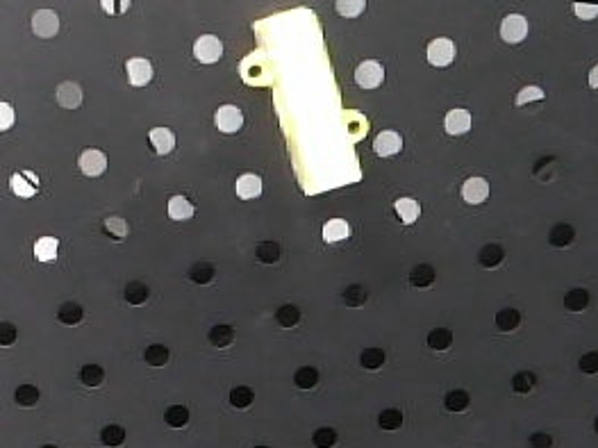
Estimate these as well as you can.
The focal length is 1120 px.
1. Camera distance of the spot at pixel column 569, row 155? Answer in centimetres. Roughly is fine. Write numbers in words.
Twenty-six centimetres
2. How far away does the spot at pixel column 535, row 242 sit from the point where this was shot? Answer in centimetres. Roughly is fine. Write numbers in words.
Twenty-six centimetres
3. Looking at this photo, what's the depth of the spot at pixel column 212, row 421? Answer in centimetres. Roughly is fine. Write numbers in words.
Twenty-six centimetres
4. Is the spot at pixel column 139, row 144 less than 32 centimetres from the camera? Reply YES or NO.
YES
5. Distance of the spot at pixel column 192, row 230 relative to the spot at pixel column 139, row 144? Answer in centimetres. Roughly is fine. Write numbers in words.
Two centimetres
